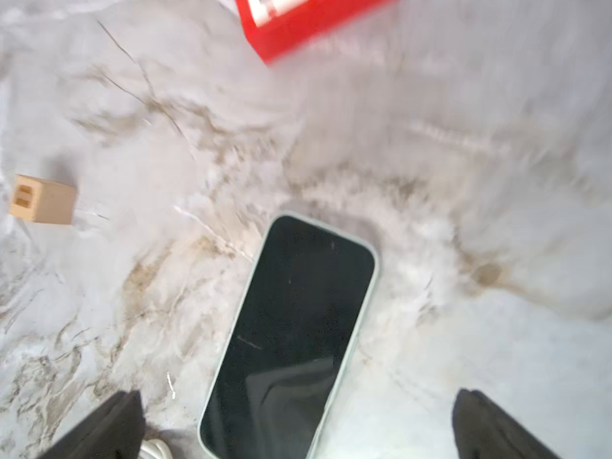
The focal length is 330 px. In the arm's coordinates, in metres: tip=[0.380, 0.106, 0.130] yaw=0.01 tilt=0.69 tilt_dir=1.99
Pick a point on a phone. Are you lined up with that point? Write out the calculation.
Phone: pixel (312, 280)
Where the gripper would land if lowered straight down: (358, 341)
Offset right in the image ≈ -0.026 m
Offset up in the image ≈ 0.032 m
Image right, in the arm's axes = (cos(yaw), sin(yaw)) = (cos(0.01), sin(0.01)) = (1.000, 0.010)
Image up, in the arm's axes = (-sin(yaw), cos(yaw)) = (-0.010, 1.000)
Move = offset right * image right + offset up * image up = -0.026 * (1.000, 0.010) + 0.032 * (-0.010, 1.000) = (-0.026, 0.032) m
Goal = tip + move = (0.380, 0.106) + (-0.026, 0.032) = (0.354, 0.138) m
Distance to move = sqrt((-0.026)^2 + 0.032^2) = 0.041 m
Lined up (within 0.02 m)? 0.041 >= 0.02, so no
